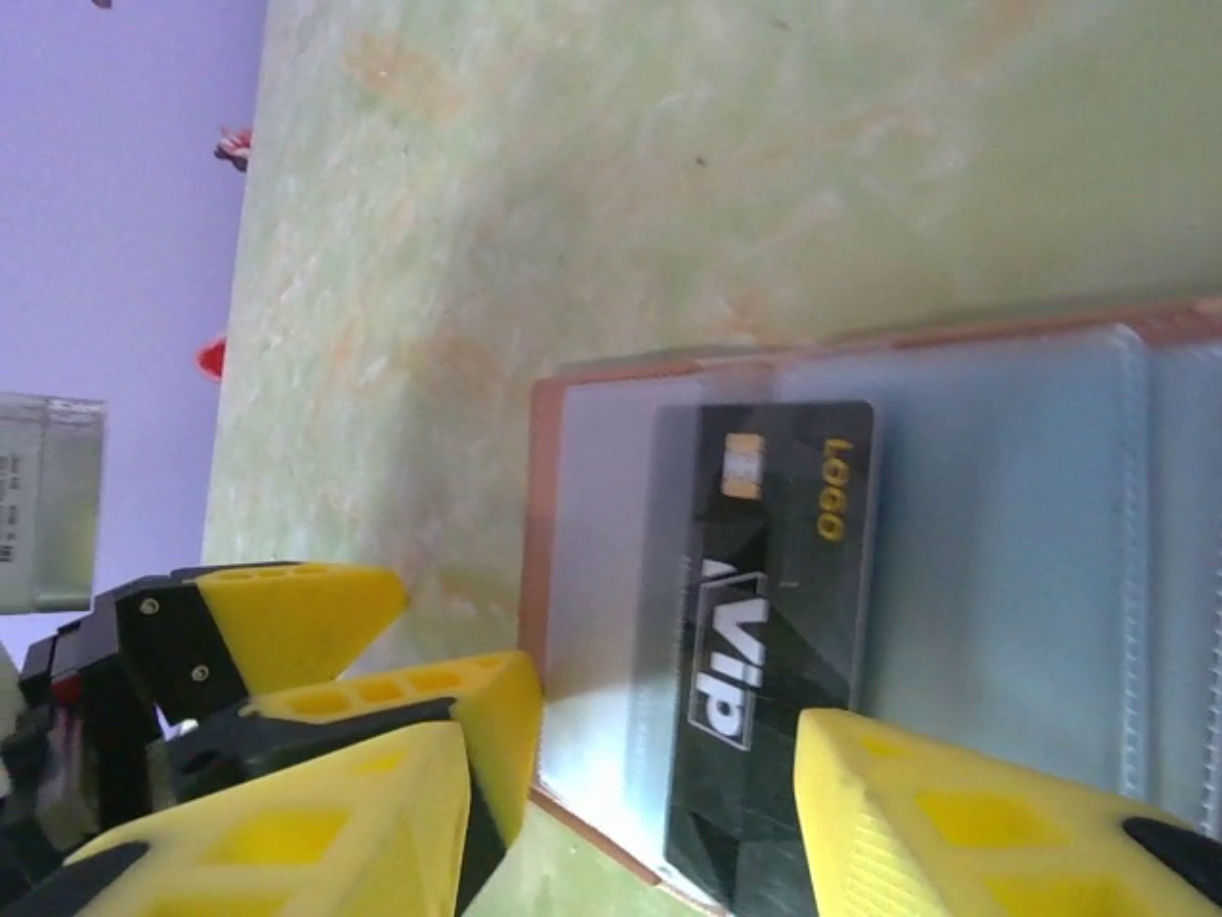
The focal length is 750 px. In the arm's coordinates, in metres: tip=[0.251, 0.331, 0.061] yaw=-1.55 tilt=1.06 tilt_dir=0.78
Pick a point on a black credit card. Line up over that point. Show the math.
Black credit card: at (764, 633)
Spot straight below the gripper: (856, 720)
Offset right in the picture ~ -0.007 m
Offset up in the picture ~ 0.014 m
Picture right, in the arm's axes = (cos(yaw), sin(yaw)) = (cos(-1.55), sin(-1.55)) = (0.021, -1.000)
Picture up, in the arm's axes = (-sin(yaw), cos(yaw)) = (1.000, 0.021)
Move = offset right * picture right + offset up * picture up = -0.007 * (0.021, -1.000) + 0.014 * (1.000, 0.021) = (0.014, 0.007) m
Target = tip + move = (0.251, 0.331) + (0.014, 0.007) = (0.265, 0.338) m
Distance to move = sqrt(0.014**2 + 0.007**2) = 0.016 m
Lined up to begin with (within 0.02 m)? 0.016 < 0.02, so yes
